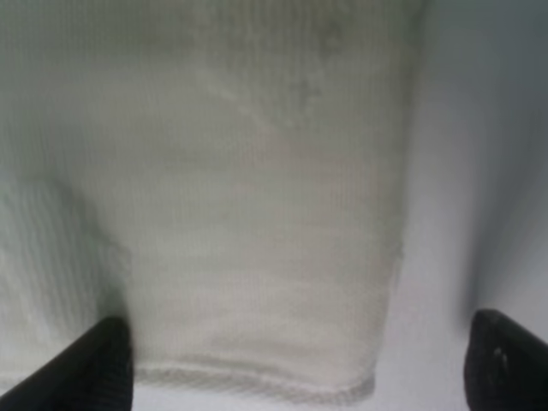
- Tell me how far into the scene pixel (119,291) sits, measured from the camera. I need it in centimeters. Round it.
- roughly 11 centimeters
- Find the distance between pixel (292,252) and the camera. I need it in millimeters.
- roughly 108 millimeters
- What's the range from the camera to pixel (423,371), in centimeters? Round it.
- roughly 12 centimeters
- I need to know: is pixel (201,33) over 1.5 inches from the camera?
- yes
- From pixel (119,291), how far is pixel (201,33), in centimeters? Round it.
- roughly 6 centimeters
